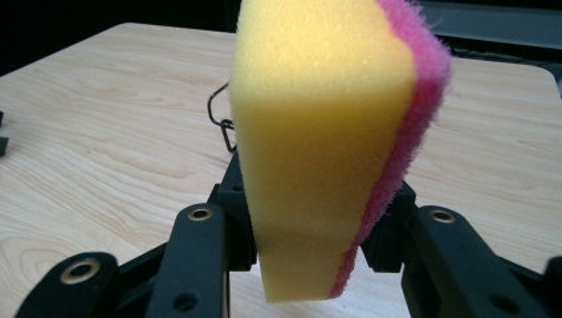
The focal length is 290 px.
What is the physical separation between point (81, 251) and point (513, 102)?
0.46m

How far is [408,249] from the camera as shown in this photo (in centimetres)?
7.5

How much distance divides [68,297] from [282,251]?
4.2 centimetres

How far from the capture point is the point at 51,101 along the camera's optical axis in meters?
0.42

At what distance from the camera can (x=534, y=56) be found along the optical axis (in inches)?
56.32

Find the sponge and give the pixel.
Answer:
(325,139)

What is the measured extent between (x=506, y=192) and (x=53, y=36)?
113.8cm

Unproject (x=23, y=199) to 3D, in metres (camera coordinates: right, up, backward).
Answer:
(-0.252, -0.040, -0.280)

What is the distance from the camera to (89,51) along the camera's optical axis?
0.56m

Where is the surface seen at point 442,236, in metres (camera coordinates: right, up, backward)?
(0.035, -0.017, -0.063)

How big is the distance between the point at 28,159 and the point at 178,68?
0.24m

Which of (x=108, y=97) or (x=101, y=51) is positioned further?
(x=101, y=51)

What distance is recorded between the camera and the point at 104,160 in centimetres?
31.1

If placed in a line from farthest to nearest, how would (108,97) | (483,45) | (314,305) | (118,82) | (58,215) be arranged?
(483,45), (118,82), (108,97), (58,215), (314,305)

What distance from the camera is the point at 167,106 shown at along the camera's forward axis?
1.252 feet

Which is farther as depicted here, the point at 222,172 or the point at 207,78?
the point at 207,78

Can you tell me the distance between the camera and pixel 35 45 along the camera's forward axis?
824mm

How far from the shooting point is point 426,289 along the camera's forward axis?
67 mm
